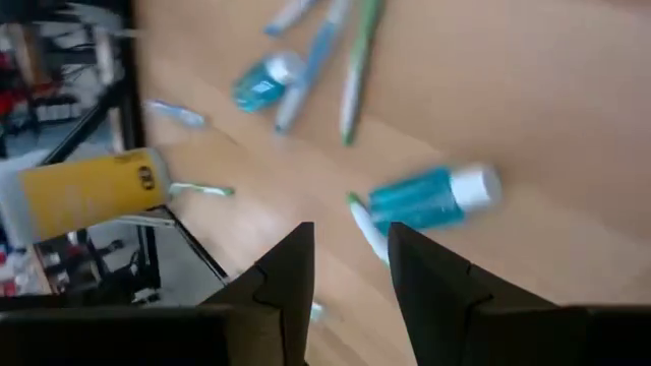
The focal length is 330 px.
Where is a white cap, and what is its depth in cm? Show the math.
Pixel: (475, 184)
Endpoints: (454, 195), (499, 180)
Size in pixels = sqrt((499 - 454)^2 + (195 - 180)^2) = 47 px
True size ≈ 2.7 cm
Distance = focal length * true size / size in pixels = 330 * 2.7 / 47 = 19.0 cm
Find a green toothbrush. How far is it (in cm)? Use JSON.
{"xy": [358, 70], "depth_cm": 23.8}
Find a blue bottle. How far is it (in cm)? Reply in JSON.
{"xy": [260, 86], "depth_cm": 29.7}
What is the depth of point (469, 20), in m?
0.182
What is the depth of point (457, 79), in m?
0.195
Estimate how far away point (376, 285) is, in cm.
28.8
